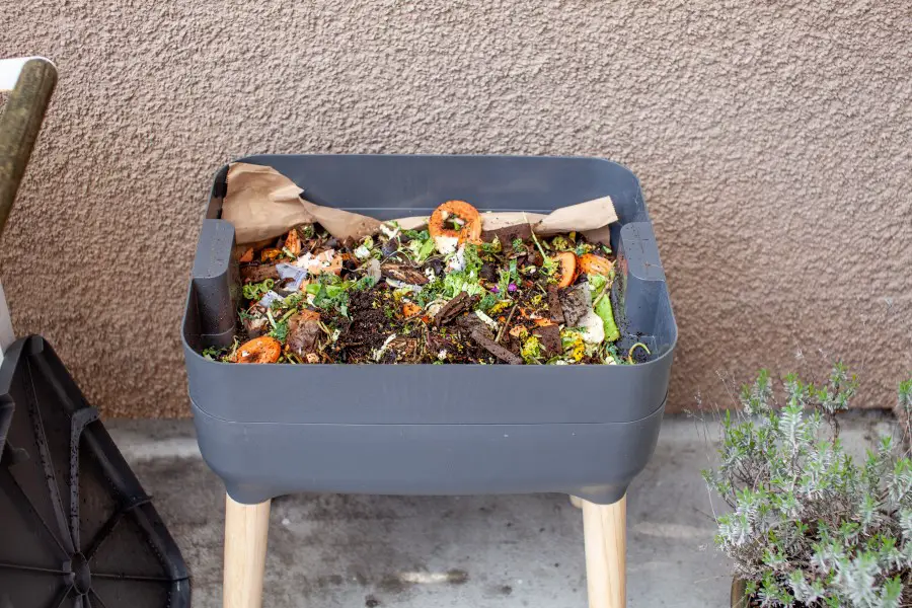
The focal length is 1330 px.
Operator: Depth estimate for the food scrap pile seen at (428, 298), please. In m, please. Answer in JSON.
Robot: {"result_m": 1.71}
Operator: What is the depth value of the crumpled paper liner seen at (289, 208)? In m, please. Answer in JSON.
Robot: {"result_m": 1.79}
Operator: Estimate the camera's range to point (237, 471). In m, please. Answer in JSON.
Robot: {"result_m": 1.57}
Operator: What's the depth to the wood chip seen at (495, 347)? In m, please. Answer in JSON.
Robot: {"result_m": 1.61}
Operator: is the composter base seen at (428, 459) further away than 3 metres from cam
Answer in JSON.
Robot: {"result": false}
